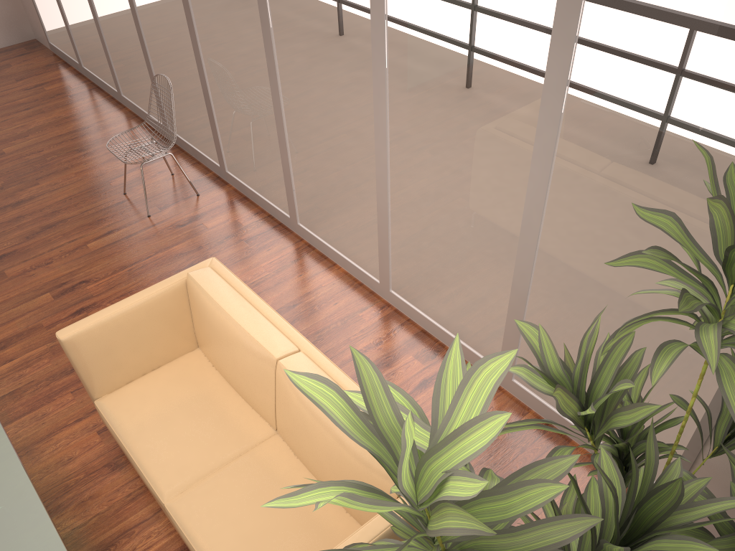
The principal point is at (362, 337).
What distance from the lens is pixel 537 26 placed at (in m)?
2.31

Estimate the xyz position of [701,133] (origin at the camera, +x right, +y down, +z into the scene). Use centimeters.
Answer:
(109, -65, 204)

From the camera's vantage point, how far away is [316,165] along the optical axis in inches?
159

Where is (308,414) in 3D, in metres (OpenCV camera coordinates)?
(-0.22, 0.32, 2.58)

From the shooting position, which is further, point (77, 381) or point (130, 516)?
point (77, 381)

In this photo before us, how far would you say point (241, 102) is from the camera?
4.43 metres

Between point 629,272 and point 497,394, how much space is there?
1.24 meters

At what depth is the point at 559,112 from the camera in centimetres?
241

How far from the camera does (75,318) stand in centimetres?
420

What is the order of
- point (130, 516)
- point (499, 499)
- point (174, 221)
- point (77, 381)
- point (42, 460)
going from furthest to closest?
point (174, 221) → point (77, 381) → point (42, 460) → point (130, 516) → point (499, 499)

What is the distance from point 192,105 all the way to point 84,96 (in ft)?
7.61

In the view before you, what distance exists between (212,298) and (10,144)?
14.1 ft

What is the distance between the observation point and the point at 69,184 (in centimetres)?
544

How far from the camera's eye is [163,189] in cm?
531

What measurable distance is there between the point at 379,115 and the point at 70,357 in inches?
76.6

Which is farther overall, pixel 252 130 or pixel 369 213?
pixel 252 130

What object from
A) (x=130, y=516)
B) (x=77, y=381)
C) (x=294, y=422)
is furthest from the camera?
(x=77, y=381)

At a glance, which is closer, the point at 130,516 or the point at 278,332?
the point at 278,332

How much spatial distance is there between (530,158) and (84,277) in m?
3.29

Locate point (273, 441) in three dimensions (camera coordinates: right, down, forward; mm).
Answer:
(-414, 486, 2944)

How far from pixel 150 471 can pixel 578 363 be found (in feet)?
6.35

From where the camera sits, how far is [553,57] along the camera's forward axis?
2.32 meters

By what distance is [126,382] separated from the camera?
3228 mm
